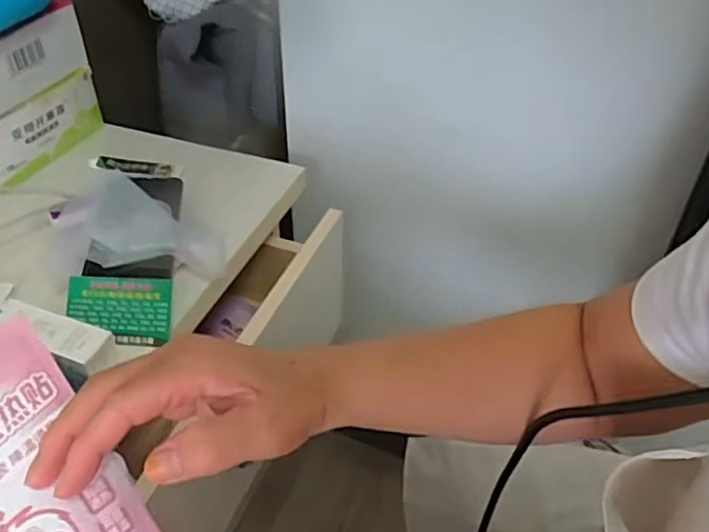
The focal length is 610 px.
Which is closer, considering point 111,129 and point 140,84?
point 111,129

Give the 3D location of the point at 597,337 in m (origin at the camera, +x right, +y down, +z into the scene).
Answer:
(0.141, 0.042, 0.391)

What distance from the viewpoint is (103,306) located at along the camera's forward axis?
46.9 centimetres

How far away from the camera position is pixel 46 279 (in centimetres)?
50.7

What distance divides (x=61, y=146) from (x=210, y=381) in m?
0.52

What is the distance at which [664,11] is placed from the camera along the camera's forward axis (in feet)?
1.72

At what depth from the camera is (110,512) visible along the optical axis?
0.885 ft

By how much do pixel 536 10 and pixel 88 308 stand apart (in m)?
0.42

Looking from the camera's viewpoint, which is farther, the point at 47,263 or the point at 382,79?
the point at 382,79

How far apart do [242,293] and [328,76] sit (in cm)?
28.1

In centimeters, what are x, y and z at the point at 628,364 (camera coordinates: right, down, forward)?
(14.3, 5.1, 35.4)

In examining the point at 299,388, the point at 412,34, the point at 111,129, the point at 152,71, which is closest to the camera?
the point at 299,388

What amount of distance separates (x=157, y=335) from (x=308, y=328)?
0.38 m

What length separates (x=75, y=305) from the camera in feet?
1.54

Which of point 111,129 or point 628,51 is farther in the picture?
point 111,129

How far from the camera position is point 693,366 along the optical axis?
12.37 inches

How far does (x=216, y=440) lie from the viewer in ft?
0.84

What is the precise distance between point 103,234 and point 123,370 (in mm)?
277

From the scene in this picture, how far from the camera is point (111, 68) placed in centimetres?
89.1

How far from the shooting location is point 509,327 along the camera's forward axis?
39.1 centimetres

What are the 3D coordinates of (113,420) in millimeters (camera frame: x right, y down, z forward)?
(-104, 66, 254)

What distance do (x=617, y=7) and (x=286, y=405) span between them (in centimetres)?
41.8

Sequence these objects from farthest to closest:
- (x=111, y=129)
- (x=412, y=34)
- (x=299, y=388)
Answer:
(x=111, y=129) > (x=412, y=34) > (x=299, y=388)
